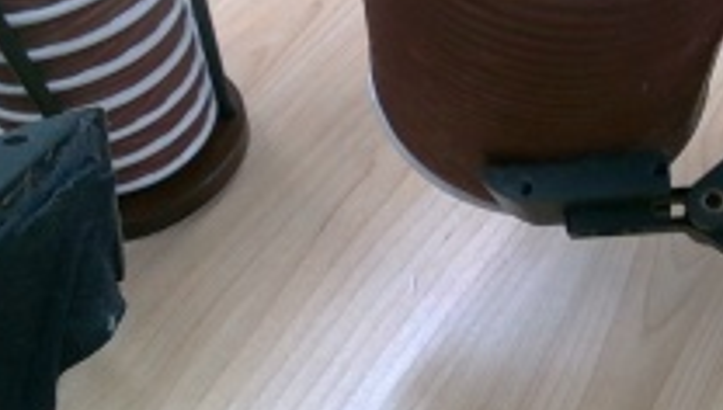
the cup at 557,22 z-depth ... 0.116 metres.
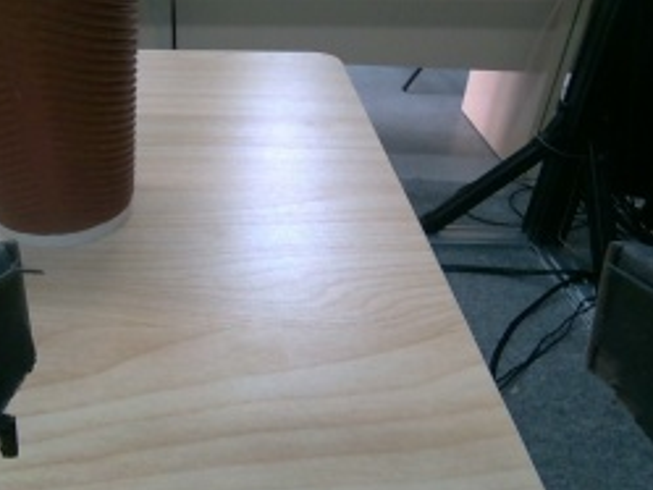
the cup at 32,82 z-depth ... 0.182 metres.
